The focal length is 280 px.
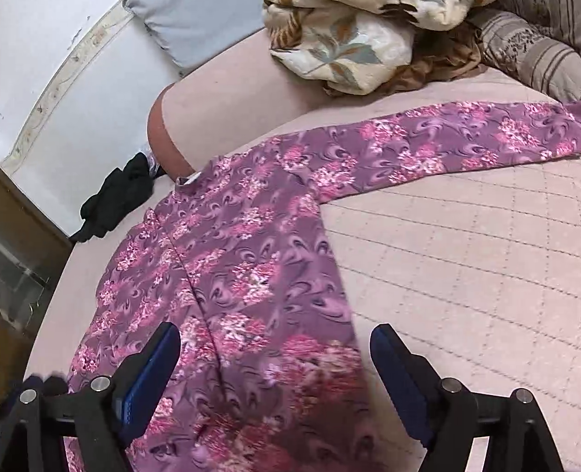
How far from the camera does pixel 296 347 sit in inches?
7.02

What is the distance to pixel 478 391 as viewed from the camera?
4.75 inches

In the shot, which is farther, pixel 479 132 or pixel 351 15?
pixel 351 15

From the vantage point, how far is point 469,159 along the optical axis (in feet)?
0.79

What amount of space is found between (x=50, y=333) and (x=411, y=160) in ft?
2.79

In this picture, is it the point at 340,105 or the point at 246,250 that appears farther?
the point at 340,105

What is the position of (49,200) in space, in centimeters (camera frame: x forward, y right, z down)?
(99.3, -117.4, -19.2)

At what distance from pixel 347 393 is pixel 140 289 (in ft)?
1.08

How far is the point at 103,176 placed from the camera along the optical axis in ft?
3.21

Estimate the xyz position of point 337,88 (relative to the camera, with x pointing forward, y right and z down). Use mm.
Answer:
(467, 90, -275)

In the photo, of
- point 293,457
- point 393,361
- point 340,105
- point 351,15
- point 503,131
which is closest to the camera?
point 393,361

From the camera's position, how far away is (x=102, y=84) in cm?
71.9

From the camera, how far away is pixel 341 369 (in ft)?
0.53

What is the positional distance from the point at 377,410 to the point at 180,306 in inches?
9.02

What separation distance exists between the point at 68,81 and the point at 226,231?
38.33 inches

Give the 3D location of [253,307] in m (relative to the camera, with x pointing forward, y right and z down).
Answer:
(0.251, -0.034, 0.066)

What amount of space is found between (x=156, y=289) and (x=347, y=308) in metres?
0.26

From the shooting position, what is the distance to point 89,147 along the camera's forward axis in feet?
2.88

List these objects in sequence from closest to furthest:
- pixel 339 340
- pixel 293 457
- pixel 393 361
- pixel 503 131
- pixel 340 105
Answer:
pixel 393 361, pixel 293 457, pixel 339 340, pixel 503 131, pixel 340 105

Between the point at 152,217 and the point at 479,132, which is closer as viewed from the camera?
the point at 479,132

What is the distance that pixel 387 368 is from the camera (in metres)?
0.09

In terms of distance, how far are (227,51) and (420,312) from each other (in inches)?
27.57

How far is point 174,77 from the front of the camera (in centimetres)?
75.4
